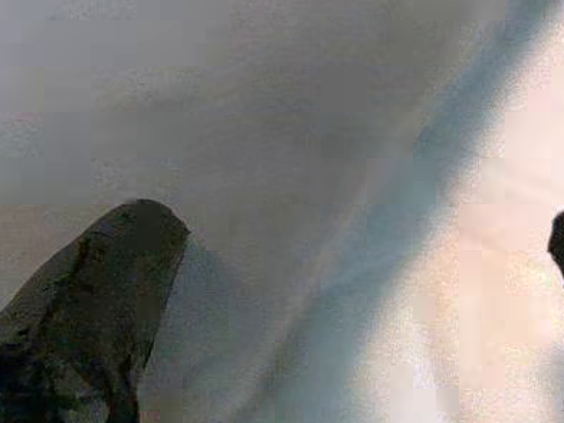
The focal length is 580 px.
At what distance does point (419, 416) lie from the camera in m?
0.185

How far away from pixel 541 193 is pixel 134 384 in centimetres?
17.0

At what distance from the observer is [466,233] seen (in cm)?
20.3

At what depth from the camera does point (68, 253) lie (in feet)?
0.266

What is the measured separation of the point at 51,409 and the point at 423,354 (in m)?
0.148

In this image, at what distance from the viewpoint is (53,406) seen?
0.064 meters

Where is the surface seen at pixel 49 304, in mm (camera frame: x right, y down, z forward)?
(-27, 11, 70)

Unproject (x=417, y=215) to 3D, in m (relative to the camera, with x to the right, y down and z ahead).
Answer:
(0.049, 0.001, 0.208)

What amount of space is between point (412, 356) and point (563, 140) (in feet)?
0.318

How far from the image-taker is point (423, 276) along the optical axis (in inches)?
7.87

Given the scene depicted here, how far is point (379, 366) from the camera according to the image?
0.192 m

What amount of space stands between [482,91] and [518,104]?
0.014 metres

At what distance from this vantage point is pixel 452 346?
190mm

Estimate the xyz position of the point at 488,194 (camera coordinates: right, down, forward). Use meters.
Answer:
(0.075, -0.006, 0.207)

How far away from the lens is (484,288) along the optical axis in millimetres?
195

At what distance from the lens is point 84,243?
0.083m
